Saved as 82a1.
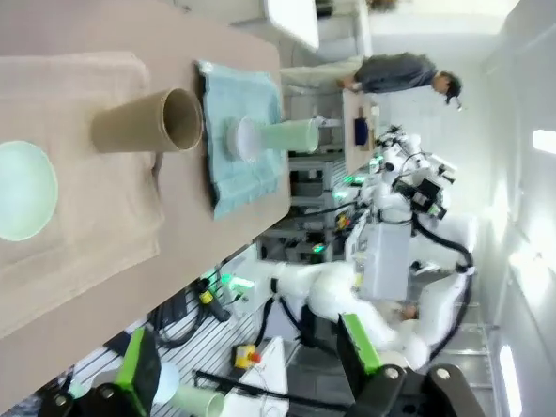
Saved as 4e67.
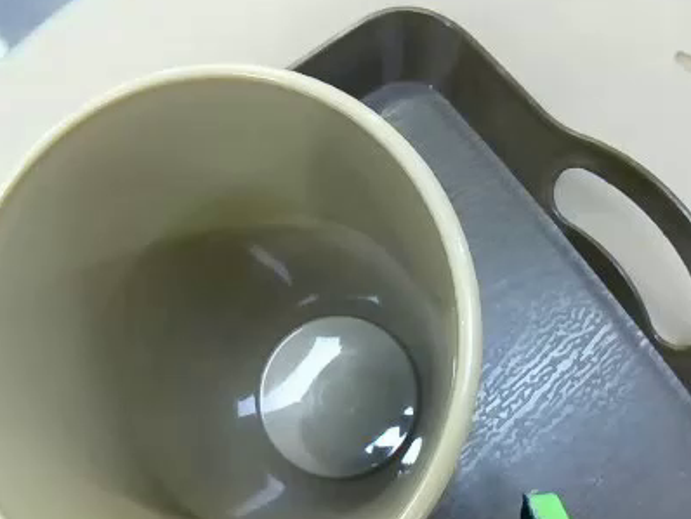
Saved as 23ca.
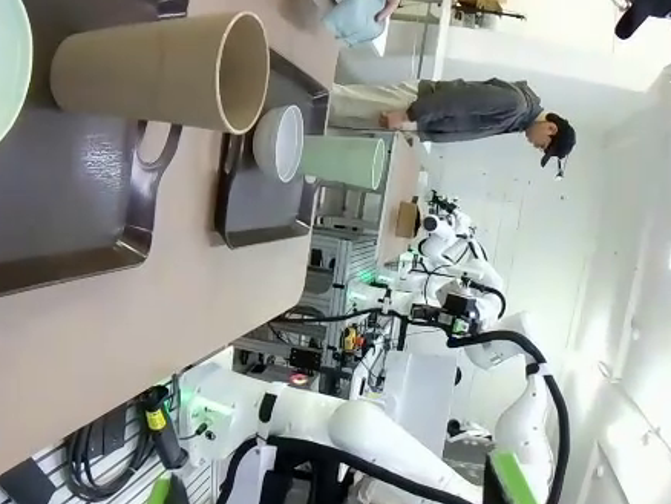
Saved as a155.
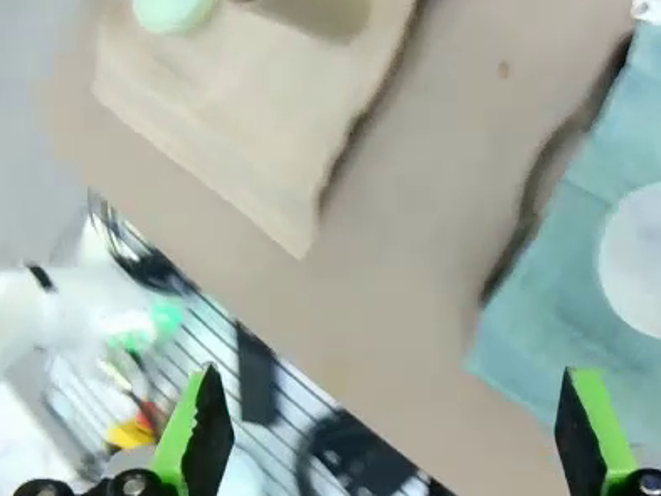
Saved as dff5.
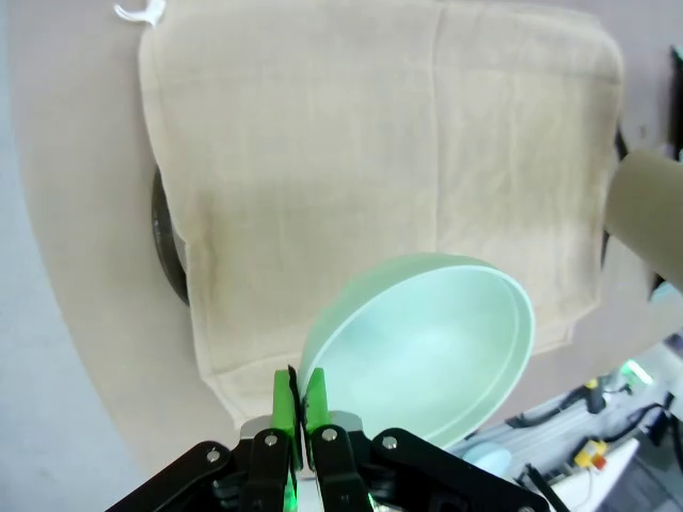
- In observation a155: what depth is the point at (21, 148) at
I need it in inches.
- about 90.1 inches
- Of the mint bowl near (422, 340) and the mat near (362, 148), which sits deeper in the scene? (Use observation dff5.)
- the mat
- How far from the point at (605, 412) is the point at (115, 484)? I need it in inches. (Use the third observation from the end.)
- about 145.3 inches
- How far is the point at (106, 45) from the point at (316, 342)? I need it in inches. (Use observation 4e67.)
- about 7.9 inches
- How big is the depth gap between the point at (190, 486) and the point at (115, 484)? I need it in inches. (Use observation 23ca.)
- about 12.3 inches
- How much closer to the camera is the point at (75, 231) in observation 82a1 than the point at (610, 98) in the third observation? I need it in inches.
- 134.5 inches
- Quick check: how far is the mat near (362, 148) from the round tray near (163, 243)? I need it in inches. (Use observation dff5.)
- about 5.9 inches
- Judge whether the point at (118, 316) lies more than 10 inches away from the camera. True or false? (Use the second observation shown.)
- false
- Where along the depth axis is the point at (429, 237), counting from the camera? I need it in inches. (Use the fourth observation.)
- about 21.6 inches
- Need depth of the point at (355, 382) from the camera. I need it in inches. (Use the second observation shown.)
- about 9.3 inches
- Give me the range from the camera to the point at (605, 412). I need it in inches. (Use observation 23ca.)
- about 140.4 inches
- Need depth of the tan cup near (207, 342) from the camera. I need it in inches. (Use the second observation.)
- about 7.5 inches
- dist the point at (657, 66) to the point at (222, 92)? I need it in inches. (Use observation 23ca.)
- about 163.6 inches
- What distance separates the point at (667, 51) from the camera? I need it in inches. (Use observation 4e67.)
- about 10.4 inches
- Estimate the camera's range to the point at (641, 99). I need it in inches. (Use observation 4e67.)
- about 10.2 inches
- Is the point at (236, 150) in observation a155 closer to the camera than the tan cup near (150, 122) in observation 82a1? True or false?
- false
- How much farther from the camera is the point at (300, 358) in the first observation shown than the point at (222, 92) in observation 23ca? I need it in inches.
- 135.6 inches
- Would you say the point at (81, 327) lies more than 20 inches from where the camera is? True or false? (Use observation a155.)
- true
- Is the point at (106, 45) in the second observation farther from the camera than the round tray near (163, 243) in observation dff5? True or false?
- true
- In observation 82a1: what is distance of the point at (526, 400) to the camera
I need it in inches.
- about 76.7 inches
